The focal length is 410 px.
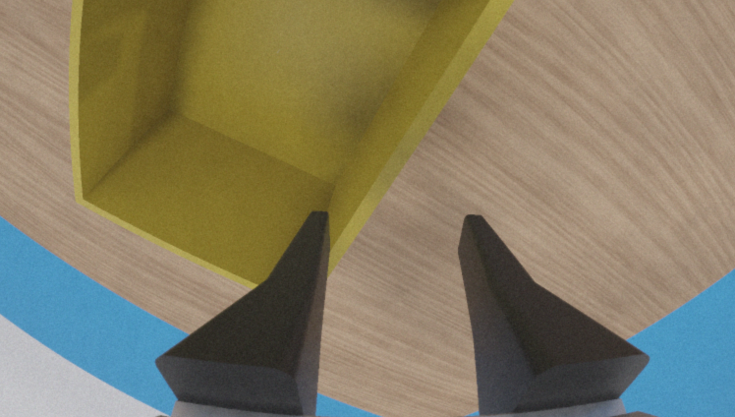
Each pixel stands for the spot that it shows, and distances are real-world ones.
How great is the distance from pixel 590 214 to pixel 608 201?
0.015 meters

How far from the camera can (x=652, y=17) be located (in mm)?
149

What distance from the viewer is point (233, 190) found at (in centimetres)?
20.3

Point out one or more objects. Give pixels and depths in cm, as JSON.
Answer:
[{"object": "bin", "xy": [262, 96], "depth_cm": 20.8}]

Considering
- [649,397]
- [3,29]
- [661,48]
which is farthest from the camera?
[649,397]

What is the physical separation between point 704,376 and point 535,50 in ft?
9.325

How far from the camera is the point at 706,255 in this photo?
23.4cm

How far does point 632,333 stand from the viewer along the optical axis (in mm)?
303

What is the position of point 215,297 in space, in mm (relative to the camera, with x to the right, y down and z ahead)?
(-135, 80, 347)

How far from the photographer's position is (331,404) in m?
2.483

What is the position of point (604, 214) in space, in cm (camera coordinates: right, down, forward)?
(14.7, 0.4, 22.8)

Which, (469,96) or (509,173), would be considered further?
(509,173)

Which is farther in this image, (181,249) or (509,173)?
(509,173)

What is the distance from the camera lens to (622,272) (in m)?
0.257

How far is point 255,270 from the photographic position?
0.585 ft

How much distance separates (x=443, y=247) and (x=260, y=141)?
0.433 feet

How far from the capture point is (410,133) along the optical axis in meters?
0.115

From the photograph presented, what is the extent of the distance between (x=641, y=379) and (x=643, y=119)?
2437mm
